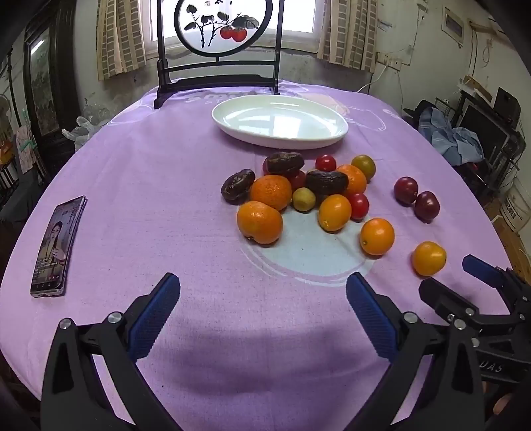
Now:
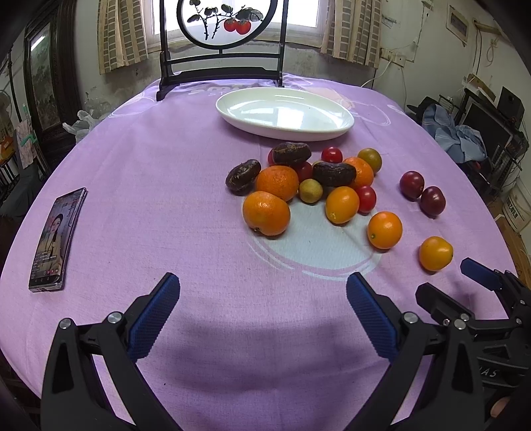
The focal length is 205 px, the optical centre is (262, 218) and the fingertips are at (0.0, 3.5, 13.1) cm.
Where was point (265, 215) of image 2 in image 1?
[257, 224]
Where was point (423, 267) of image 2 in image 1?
[416, 271]
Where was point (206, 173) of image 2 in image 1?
[202, 183]
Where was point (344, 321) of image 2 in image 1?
[336, 325]
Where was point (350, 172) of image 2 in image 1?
[342, 180]
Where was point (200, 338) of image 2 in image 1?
[196, 341]
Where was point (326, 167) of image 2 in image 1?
[319, 176]
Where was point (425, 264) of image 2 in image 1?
[418, 268]
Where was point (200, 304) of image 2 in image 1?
[196, 310]
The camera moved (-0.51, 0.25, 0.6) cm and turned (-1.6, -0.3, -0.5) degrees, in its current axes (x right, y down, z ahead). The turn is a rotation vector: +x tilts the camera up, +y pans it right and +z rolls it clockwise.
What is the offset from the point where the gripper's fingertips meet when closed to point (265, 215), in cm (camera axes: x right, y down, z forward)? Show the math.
Same point in image 1: (257, 224)
Lens distortion: small
With the camera's turn undone = (257, 224) rotated by (1.6, 0.3, 0.5) degrees = (258, 218)
Disparity in x = 258 − 265 = -7 px, too small to triangulate
Estimated depth ≈ 16.8 cm
Right of the camera = (x − centre x) × depth ÷ focal length = (265 − 262) × 16.8 ÷ 205 = 0.2 cm
Down from the camera = (y − centre y) × depth ÷ focal length = (215 − 218) × 16.8 ÷ 205 = -0.2 cm
From the fingertips = (right, down, depth) − fingertips = (0.2, -0.2, 16.8) − (0.0, 3.5, 13.1) = (0.2, -3.7, 3.7) cm
Between the fingers? no
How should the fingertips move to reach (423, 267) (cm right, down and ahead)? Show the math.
Same point in image 1: (416, 271)
Lens distortion: too large to triangulate
Estimated depth ≈ 16.9 cm
Right of the camera ≈ 17.8 cm
Down from the camera ≈ 5.4 cm
From the fingertips = (right, down, depth) − fingertips = (17.8, 5.4, 16.9) − (0.0, 3.5, 13.1) = (17.8, 1.9, 3.8) cm
Between the fingers? no
